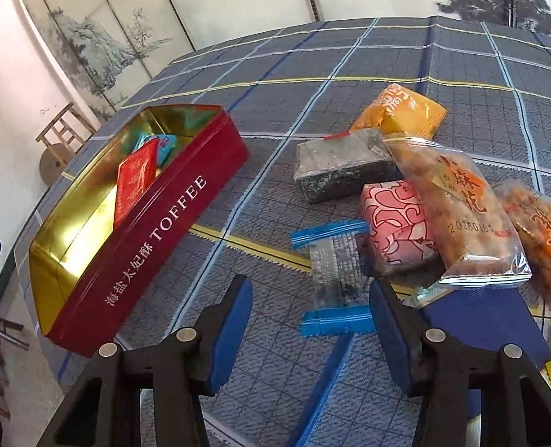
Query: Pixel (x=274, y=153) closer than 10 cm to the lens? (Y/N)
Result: N
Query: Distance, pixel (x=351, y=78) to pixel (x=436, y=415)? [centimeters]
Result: ~31.0 cm
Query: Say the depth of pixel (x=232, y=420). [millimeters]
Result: ~120 mm
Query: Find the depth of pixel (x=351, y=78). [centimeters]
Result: ~27.0 cm
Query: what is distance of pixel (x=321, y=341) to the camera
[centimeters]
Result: ~13.1 cm
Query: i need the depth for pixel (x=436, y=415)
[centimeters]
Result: ~4.3 cm
